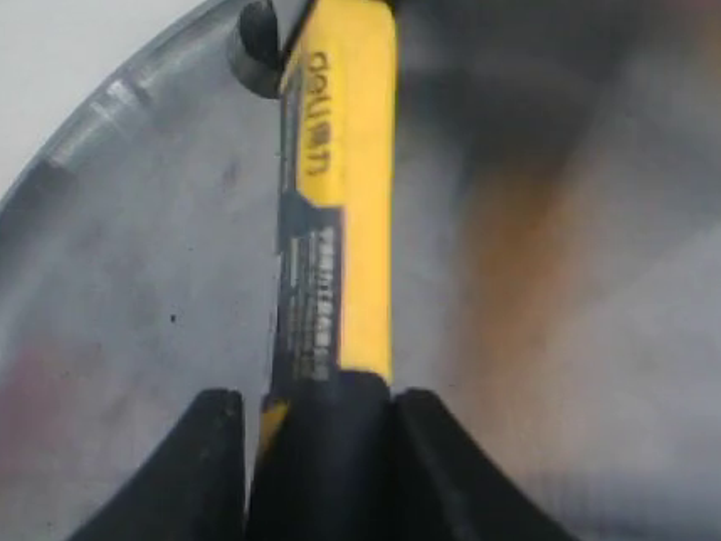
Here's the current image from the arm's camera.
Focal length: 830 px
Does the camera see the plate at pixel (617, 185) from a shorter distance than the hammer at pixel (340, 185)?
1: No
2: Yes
1
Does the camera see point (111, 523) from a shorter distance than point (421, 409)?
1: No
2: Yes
2
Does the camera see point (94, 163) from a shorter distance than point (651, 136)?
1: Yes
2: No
2
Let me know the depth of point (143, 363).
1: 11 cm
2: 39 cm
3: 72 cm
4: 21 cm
4
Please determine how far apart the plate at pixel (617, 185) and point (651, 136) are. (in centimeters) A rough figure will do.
1 cm
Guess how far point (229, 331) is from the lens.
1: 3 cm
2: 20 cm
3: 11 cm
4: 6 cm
2
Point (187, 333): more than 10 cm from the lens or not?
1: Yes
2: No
1
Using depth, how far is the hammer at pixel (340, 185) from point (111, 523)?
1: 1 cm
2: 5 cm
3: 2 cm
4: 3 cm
2
